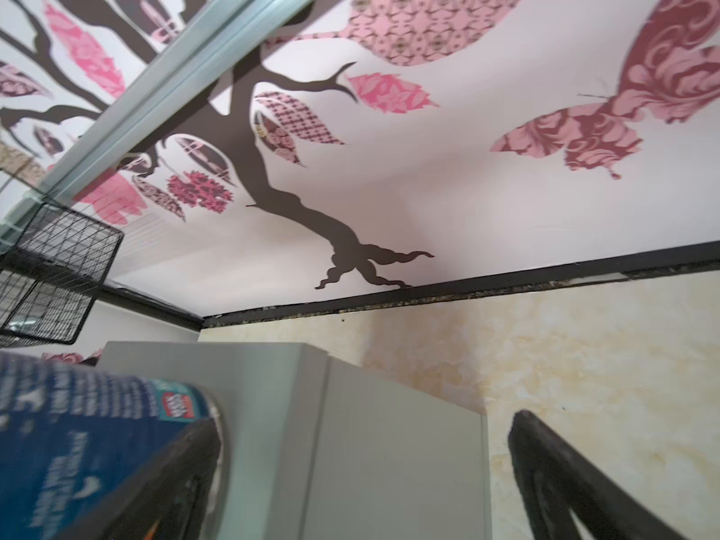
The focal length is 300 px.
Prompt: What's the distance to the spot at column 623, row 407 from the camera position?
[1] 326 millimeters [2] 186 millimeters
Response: 1

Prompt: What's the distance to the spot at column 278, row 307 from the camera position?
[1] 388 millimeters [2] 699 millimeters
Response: 2

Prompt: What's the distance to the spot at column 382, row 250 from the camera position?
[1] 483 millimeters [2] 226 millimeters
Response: 1

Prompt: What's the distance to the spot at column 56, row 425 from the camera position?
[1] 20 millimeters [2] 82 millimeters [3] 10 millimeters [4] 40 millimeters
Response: 2

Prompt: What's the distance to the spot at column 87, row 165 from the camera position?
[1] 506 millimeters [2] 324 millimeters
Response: 2

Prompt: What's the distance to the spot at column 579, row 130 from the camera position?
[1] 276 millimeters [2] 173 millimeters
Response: 1

